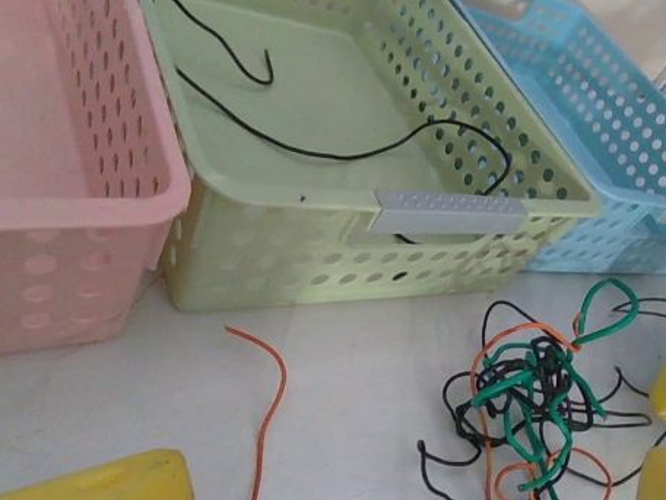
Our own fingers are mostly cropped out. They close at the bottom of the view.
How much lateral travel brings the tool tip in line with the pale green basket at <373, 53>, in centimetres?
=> 3.0 cm left or so.
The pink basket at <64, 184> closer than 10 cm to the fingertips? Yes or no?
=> no
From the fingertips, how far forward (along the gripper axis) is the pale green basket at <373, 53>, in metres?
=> 0.414 m in the pointing direction.
